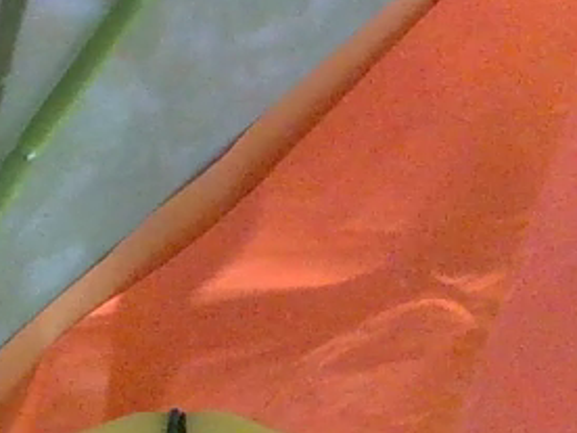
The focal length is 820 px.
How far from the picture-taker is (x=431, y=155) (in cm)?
22.8

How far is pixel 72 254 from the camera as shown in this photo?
17.4cm

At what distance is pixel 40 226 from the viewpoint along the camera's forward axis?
0.543 ft

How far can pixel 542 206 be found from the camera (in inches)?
10.96

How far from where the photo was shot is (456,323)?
282mm

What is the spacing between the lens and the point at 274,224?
0.671ft

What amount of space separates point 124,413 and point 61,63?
0.310 ft

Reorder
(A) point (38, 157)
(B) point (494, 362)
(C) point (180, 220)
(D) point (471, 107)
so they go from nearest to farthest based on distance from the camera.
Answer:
(A) point (38, 157) < (C) point (180, 220) < (D) point (471, 107) < (B) point (494, 362)

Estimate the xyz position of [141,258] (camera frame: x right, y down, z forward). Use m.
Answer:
(-0.034, 0.009, 0.187)

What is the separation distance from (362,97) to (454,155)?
44mm

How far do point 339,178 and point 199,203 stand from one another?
0.04 m

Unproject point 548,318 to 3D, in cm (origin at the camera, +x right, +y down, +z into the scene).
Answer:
(9.4, 3.7, 32.1)

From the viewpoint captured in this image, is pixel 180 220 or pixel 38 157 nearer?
pixel 38 157

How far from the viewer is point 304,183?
8.03 inches

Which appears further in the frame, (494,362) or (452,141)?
(494,362)

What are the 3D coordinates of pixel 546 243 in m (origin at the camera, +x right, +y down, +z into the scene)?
(0.086, 0.008, 0.293)

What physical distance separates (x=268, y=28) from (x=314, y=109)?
2.7 cm

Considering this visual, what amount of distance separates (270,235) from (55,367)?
6.0 centimetres

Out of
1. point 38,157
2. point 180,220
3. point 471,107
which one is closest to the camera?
point 38,157

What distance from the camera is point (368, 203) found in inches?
8.75

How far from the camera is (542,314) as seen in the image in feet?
1.04

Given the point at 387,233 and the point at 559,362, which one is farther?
the point at 559,362
